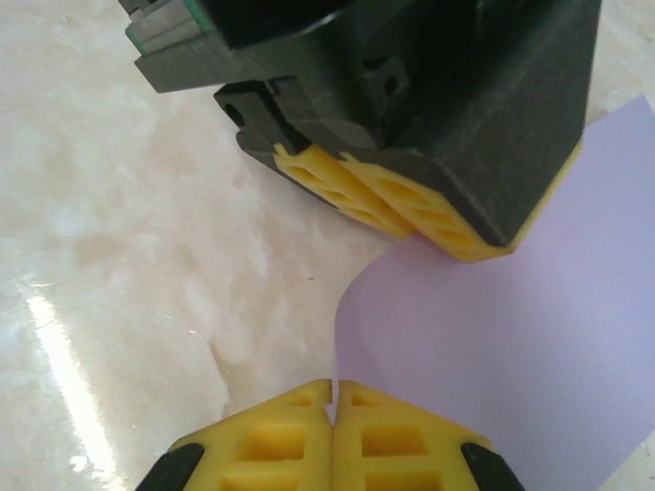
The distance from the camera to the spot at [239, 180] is 5.8 inches.
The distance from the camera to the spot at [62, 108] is 5.8 inches.
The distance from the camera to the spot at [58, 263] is 5.0 inches.
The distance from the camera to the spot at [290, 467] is 2.3 inches.
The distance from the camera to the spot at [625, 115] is 7.2 inches.
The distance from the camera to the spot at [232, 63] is 2.6 inches.
